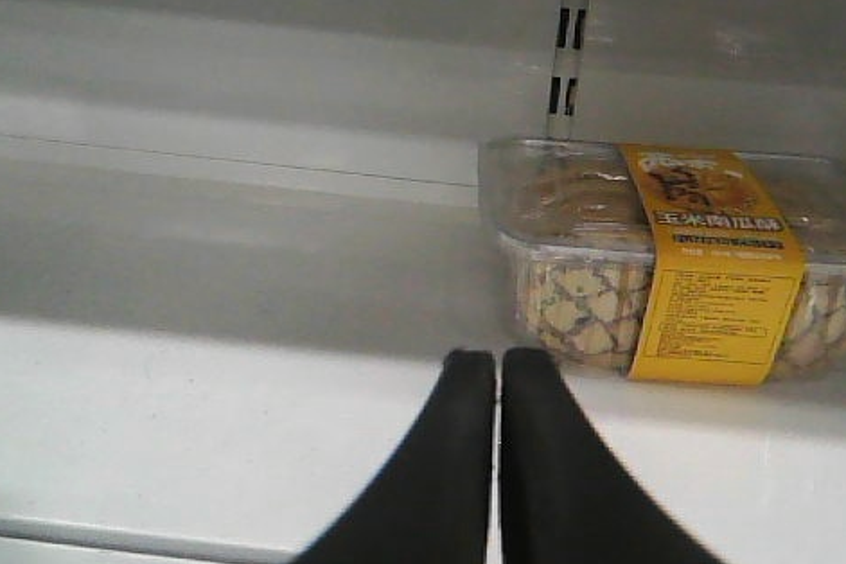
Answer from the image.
Determine the axial distance between the fingertips and the cookie box. 29.1 centimetres.
Side offset from my fingertips to the cookie box? 10.1 centimetres right.
